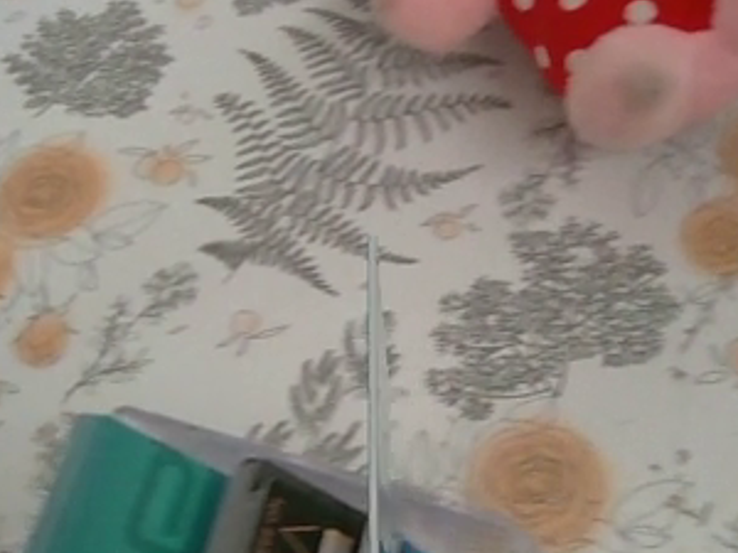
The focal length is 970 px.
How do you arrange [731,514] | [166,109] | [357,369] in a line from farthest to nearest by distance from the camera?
[166,109] → [357,369] → [731,514]

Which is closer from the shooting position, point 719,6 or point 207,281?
point 719,6

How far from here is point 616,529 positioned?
0.274m

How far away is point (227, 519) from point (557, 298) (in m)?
0.140

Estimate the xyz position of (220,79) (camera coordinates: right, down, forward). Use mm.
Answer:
(-55, -72, 361)

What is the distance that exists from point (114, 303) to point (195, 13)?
5.00 inches

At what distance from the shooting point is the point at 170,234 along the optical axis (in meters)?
0.329

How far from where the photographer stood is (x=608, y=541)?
272mm

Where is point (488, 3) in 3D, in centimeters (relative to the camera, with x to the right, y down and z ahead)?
(3.9, -9.0, 32.6)

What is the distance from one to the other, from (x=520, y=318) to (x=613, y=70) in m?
0.080

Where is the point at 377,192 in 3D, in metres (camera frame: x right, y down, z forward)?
(0.003, -0.028, 0.333)

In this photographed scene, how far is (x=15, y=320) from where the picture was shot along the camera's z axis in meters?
0.315

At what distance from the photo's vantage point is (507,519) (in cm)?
27.6

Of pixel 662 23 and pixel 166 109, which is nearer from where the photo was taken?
pixel 662 23

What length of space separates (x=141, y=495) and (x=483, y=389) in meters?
0.117

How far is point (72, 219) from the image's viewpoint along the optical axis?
333 millimetres

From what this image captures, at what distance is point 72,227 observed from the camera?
0.332m

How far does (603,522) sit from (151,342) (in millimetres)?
150

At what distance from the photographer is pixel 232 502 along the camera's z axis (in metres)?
0.219

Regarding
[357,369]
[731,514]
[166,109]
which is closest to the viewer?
[731,514]

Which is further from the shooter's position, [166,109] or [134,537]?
[166,109]

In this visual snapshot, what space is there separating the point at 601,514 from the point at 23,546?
0.555 ft

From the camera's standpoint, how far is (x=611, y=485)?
0.919ft
